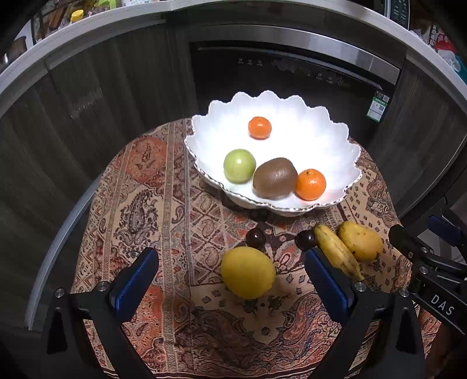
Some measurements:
Prompt: A person stands opposite the camera, facing it. Is 'reach left from the green fruit at <239, 162>' the right advice for getting the orange at <310, 186>?
Response: Yes.

Prompt: A robot ignoring depth compares the image sizes of the green fruit at <239, 162> and the lemon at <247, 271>. Would it overestimate or underestimate the true size of the green fruit at <239, 162> relative to the lemon?
Response: Underestimate.

